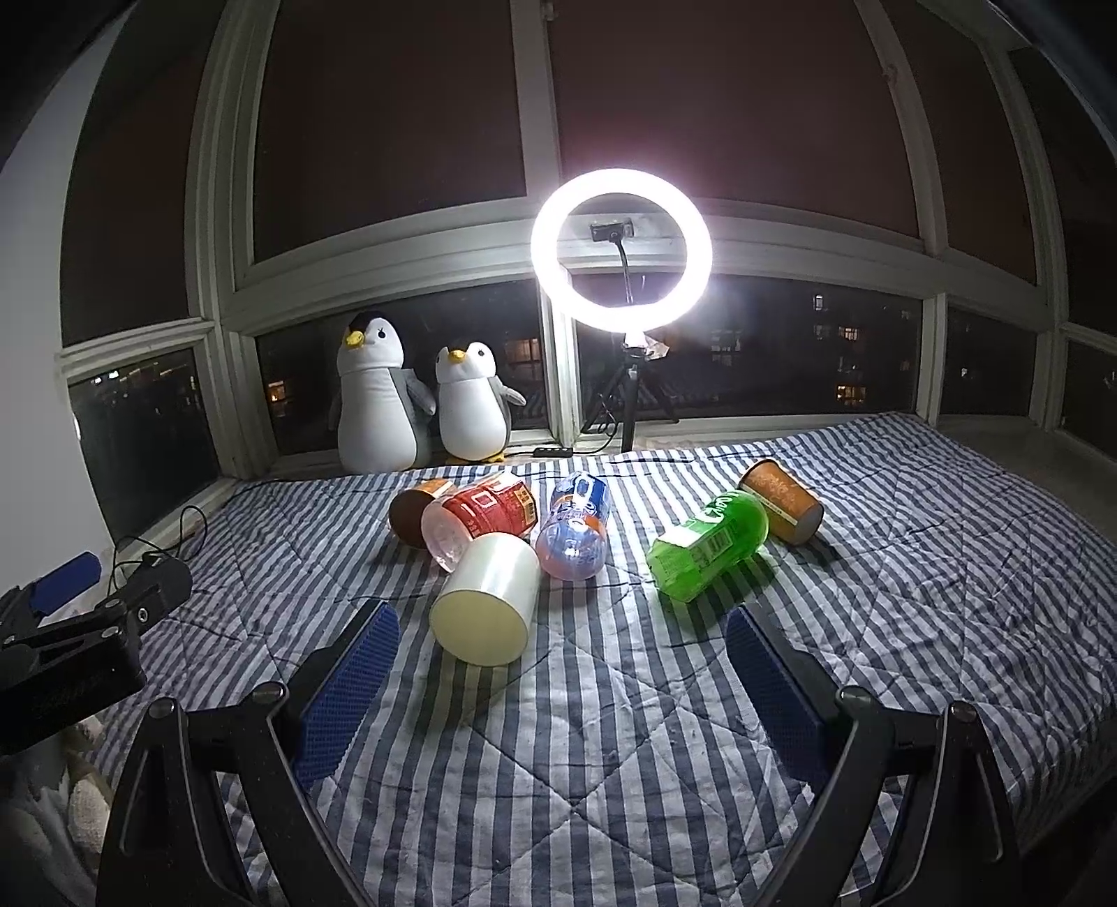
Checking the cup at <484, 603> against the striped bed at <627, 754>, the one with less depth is the striped bed.
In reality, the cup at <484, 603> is 7.0cm wide.
